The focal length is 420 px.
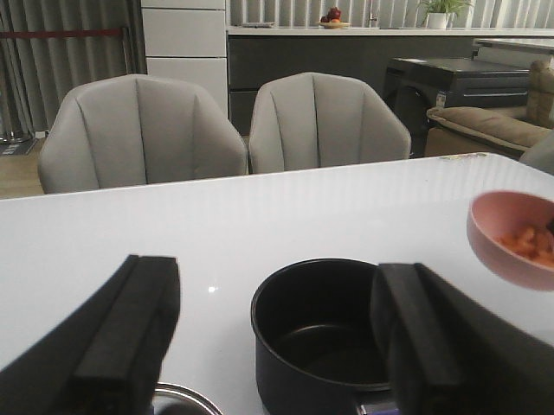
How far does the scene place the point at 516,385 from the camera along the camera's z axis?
66 mm

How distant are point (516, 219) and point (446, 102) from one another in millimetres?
1642

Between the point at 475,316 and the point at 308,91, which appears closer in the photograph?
the point at 475,316

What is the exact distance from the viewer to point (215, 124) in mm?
1100

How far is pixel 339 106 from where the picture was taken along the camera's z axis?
125.5cm

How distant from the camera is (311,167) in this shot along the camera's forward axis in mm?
1275

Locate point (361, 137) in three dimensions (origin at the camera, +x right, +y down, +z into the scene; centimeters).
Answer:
(24.8, -15.2, 126.0)

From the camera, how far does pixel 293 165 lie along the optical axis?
123.8 centimetres

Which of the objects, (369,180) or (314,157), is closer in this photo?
(369,180)

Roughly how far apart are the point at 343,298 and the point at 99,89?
0.867m

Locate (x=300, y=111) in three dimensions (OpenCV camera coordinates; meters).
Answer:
(0.067, -0.225, 1.235)

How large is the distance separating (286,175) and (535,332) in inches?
21.88

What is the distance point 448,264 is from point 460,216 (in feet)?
0.571

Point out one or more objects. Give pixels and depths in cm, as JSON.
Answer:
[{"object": "pot", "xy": [316, 338], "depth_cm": 47.2}, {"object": "lid", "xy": [186, 400], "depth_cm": 39.2}]

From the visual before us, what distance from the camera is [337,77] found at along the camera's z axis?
1297 millimetres

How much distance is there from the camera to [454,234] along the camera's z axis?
2.296 feet

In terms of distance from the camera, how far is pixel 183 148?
1121mm

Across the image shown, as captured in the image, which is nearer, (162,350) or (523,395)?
(523,395)
